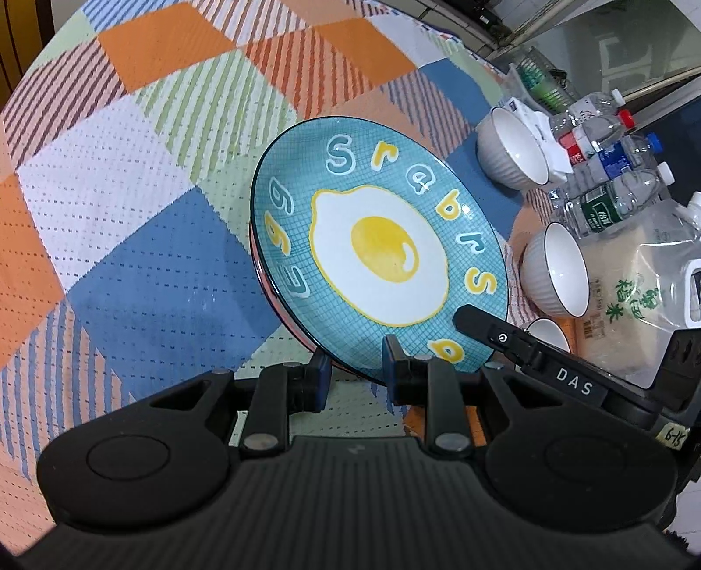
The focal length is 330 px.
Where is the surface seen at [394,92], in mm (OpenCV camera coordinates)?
(49, -223, 366)

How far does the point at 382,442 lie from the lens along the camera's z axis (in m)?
0.060

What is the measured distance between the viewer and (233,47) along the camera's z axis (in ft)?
0.890

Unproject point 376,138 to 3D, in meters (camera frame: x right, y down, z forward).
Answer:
(0.018, -0.112, 0.264)

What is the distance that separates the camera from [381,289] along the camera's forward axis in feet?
0.795

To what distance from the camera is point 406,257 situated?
0.861 feet

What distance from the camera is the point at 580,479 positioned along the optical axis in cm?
4.0

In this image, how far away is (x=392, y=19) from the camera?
0.444 metres

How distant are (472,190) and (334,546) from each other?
39.8 cm

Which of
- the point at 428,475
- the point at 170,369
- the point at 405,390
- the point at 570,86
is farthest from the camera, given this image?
the point at 570,86

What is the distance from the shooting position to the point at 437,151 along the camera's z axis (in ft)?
1.201

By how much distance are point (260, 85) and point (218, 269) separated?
190 mm

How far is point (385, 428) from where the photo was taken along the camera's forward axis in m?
0.236

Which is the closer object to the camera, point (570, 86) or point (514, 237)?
point (514, 237)

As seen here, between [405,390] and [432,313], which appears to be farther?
[432,313]

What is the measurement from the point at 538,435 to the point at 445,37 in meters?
0.692

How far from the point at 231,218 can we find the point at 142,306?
0.302 ft
